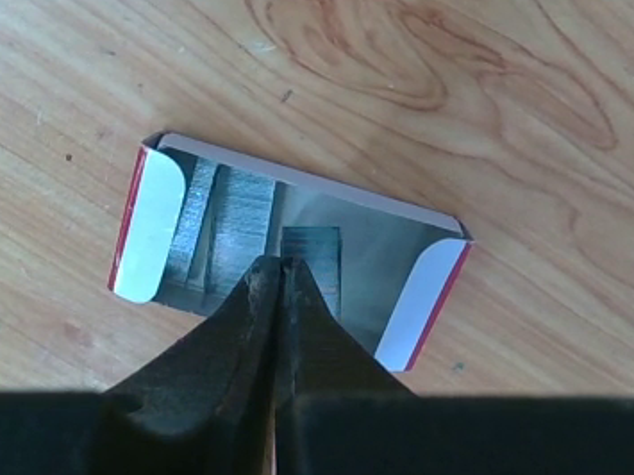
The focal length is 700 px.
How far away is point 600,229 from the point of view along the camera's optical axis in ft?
0.512

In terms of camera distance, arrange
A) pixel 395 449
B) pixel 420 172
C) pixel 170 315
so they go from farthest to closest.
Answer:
1. pixel 170 315
2. pixel 420 172
3. pixel 395 449

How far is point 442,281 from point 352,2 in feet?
0.204

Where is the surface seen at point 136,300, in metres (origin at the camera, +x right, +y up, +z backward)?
(-0.040, -0.014, -0.157)

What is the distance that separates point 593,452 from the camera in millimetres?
33

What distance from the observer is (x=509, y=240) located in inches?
6.23

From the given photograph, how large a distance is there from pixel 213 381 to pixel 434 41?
0.084 meters

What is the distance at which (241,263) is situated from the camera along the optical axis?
0.162 meters

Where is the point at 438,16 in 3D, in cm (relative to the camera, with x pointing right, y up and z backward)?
(2.4, 4.3, -13.3)

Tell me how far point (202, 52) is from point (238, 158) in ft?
0.076

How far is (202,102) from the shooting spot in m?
0.143

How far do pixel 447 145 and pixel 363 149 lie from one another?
18 mm

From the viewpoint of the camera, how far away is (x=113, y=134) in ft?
0.484

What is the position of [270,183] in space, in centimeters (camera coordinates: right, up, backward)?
(-1.0, 1.2, -14.9)

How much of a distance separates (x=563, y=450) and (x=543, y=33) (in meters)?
0.117

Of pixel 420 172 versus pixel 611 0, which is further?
pixel 420 172

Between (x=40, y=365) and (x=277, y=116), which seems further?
(x=40, y=365)

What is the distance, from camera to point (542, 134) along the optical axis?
0.145m

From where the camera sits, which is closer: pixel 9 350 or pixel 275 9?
pixel 275 9

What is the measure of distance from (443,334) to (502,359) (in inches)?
0.67

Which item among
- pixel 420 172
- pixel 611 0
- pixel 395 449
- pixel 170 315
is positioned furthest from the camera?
pixel 170 315

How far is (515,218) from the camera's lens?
155 millimetres

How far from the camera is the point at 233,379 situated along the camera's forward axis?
85mm
